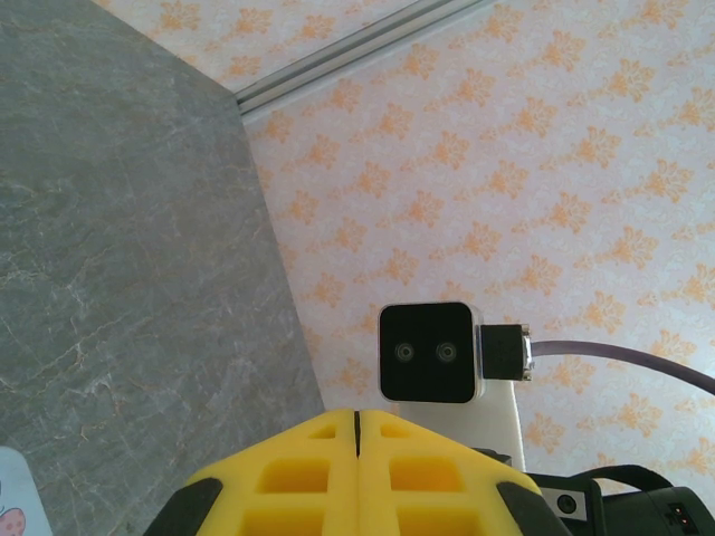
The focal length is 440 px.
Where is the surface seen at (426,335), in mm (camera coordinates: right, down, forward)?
(31, 28, 186)

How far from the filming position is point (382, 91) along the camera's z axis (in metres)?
0.673

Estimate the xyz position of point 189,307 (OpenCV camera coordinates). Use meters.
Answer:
(-0.162, 0.038, 0.435)

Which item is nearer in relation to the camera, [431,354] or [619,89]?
[431,354]

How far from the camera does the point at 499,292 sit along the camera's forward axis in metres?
0.628

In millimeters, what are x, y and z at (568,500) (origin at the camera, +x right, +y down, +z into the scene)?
(78, 84, 158)

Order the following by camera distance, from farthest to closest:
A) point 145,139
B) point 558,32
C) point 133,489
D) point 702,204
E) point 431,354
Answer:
point 558,32, point 702,204, point 145,139, point 133,489, point 431,354

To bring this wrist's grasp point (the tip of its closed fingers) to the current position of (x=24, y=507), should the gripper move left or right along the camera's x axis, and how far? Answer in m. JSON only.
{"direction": "left", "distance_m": 0.141}

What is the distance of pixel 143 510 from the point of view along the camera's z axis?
31.9 centimetres

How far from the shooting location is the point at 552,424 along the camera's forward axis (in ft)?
2.002

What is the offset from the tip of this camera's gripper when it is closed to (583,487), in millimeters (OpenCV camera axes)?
(83, 45, 64)

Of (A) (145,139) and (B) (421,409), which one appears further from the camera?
(A) (145,139)

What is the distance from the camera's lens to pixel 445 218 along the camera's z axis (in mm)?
649

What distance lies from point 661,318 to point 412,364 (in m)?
0.537

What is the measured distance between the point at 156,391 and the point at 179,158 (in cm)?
26.5

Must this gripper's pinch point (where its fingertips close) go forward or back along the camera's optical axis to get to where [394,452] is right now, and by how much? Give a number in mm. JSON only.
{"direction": "back", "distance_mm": 22}

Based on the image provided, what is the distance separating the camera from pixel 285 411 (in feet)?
1.767

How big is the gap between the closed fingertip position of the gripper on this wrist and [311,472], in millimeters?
24

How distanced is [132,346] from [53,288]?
3.00 inches

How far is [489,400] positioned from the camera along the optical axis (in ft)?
0.583

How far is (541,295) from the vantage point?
2.005ft

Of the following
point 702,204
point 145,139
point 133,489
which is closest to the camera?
point 133,489

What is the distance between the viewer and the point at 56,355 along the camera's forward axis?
29.5 cm

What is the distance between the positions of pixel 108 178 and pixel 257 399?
27.4cm

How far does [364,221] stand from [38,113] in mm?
440

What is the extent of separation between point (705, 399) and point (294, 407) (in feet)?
1.719

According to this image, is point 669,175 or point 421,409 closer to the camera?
point 421,409
